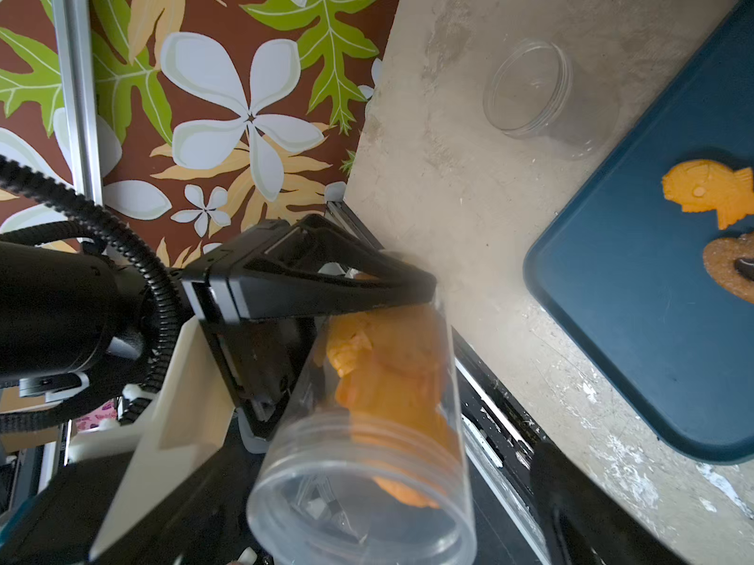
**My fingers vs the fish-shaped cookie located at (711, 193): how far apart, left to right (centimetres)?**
right 23.9 cm

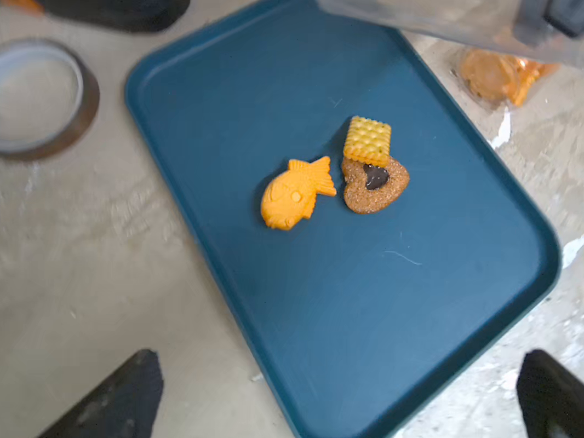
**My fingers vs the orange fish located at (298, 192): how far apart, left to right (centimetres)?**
left 2.9 cm

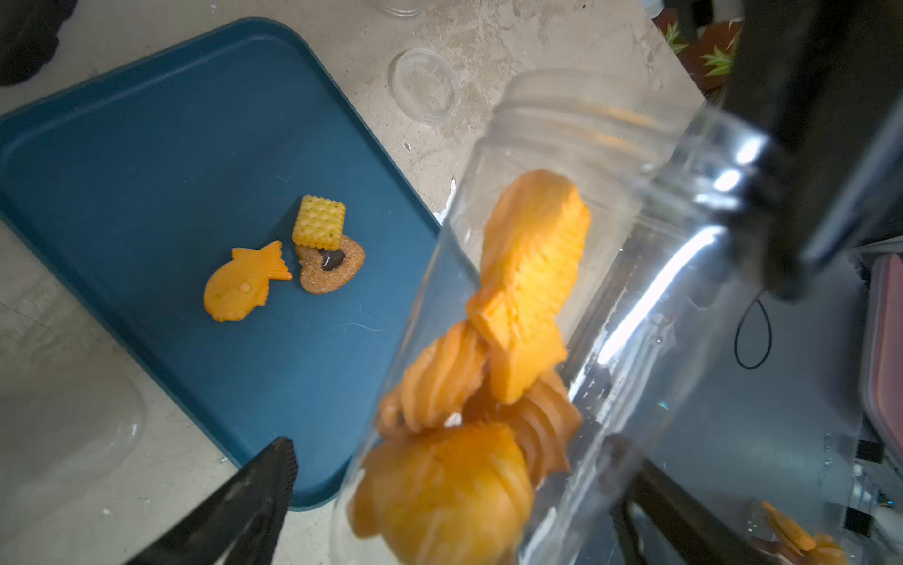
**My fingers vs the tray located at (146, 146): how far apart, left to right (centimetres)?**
left 21.3 cm

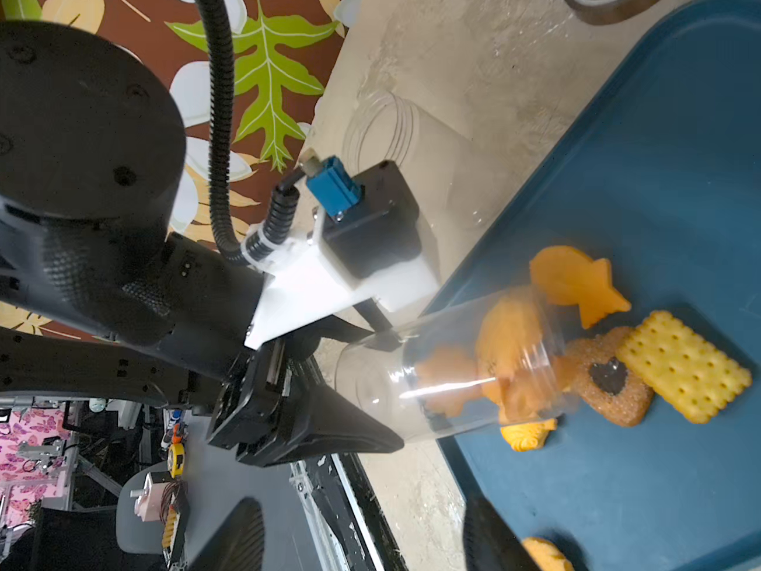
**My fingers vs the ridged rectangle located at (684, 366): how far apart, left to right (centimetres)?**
right 16.2 cm

